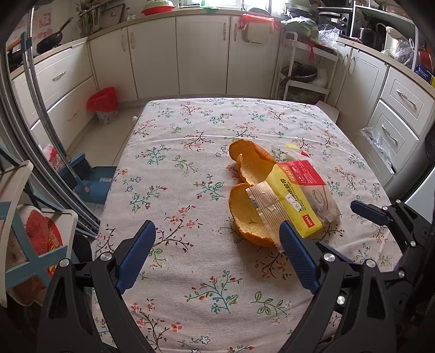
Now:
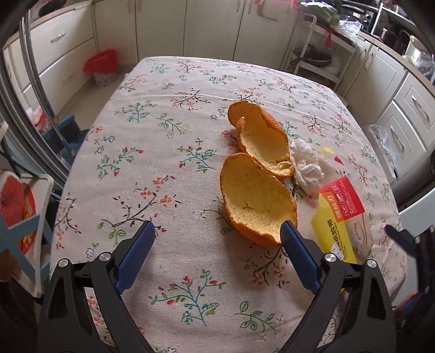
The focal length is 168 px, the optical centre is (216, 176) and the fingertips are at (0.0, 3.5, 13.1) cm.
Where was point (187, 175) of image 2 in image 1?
[204, 204]
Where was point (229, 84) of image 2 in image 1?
[227, 122]
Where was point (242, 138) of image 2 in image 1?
[242, 170]
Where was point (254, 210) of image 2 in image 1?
[257, 223]
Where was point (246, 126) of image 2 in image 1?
[244, 160]
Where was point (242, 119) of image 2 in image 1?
[240, 156]
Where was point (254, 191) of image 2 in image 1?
[255, 210]
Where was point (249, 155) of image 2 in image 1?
[249, 184]
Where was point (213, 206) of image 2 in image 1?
[226, 224]
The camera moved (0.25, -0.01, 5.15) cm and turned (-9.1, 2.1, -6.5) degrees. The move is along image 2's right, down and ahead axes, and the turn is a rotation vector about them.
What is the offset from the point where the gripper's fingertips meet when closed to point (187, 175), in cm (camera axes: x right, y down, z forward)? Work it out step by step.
In image 1: (204, 204)
Lens distortion: small
With the camera's turn undone = (204, 204) rotated by (9.1, -2.1, 6.5) degrees = (196, 175)
Parallax in x = 196 − 187 = 9 px, too small to triangulate
Estimated depth ≈ 15.4 cm
Right of the camera = (x − centre x) × depth / focal length = (187 − 216) × 15.4 / 168 = -2.7 cm
Down from the camera = (y − centre y) × depth / focal length = (175 − 176) × 15.4 / 168 = -0.1 cm
From the fingertips = (right, down, depth) − fingertips = (-2.7, -0.1, 15.4) − (0.0, 3.5, 13.1) = (-2.7, -3.6, 2.3) cm
Would closing now pinch that exact spot? no
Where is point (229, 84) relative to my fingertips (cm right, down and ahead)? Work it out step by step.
In image 1: (227, 122)
Lens distortion: too large to triangulate
Estimated depth ≈ 25.1 cm
Right of the camera ≈ 2.2 cm
Down from the camera ≈ -15.6 cm
From the fingertips = (right, down, depth) − fingertips = (2.2, -15.6, 25.1) − (0.0, 3.5, 13.1) = (2.2, -19.1, 12.0) cm
Would closing now pinch that exact spot? no
